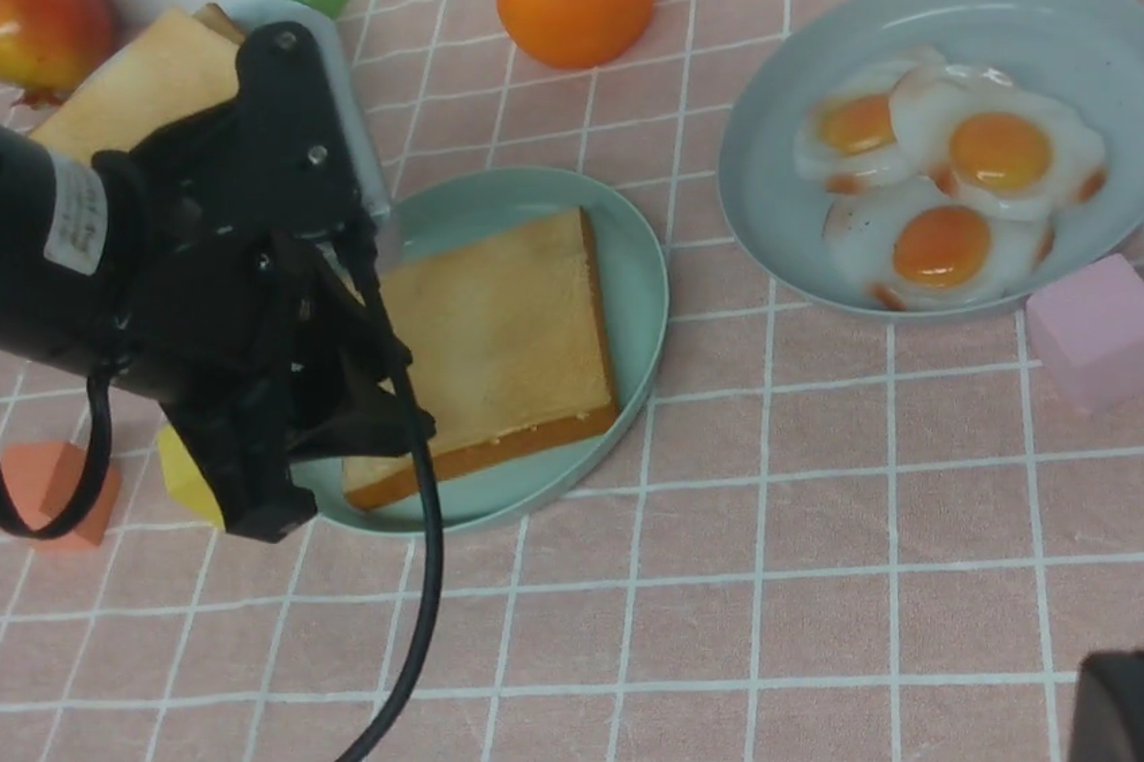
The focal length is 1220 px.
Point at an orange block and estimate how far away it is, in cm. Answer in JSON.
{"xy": [45, 463], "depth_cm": 52.1}
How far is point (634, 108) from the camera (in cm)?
58.4
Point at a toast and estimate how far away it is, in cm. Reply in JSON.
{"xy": [493, 306], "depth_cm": 50.8}
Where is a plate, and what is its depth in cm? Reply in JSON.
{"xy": [1031, 19], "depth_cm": 53.2}
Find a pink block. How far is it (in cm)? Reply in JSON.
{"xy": [1097, 315], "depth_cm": 40.9}
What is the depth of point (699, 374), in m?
0.491
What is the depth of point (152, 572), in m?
0.525
